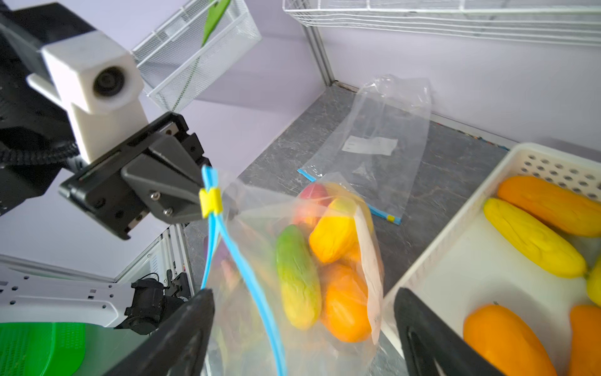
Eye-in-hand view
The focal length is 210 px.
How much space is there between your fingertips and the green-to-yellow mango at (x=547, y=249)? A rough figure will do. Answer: Looks like 0.37 metres.
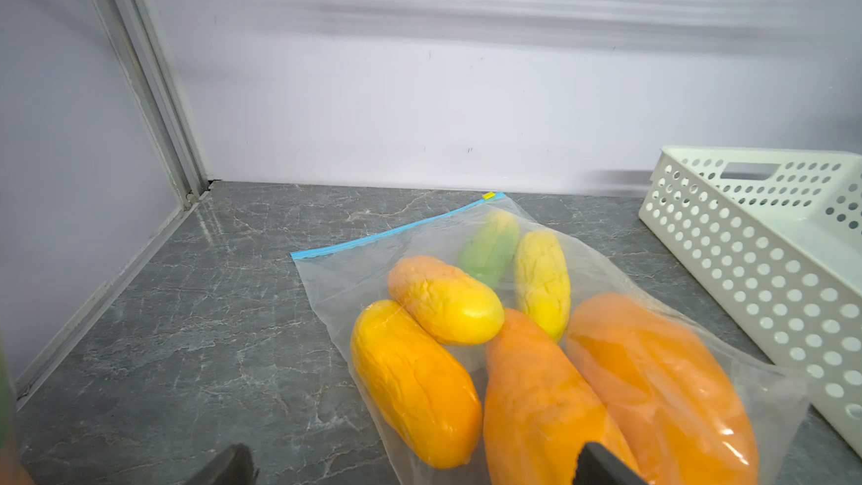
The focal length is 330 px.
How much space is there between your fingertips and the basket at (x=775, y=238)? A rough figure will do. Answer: Looks like 0.35 metres.
